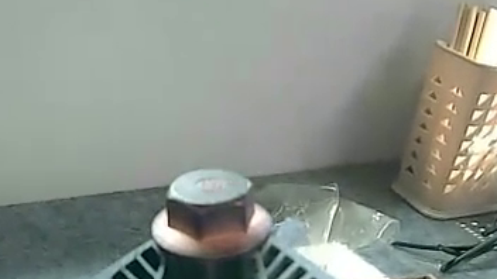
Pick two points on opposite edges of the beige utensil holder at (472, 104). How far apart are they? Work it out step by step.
True size ≈ 15.4 cm
Edge pixels: (443, 217), (485, 65)
Apparent size = √((485 - 443)² + (217 - 65)²) = 158 px
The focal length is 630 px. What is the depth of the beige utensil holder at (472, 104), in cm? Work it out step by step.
Depth = focal length · true size / apparent size = 630 · 15.4 / 158 = 61.4 cm
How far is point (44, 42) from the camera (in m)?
0.472
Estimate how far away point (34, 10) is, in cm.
45.7
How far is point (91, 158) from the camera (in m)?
0.537
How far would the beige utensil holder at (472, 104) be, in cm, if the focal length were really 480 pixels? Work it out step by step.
Depth = focal length · true size / apparent size = 480 · 15.4 / 158 = 46.8 cm
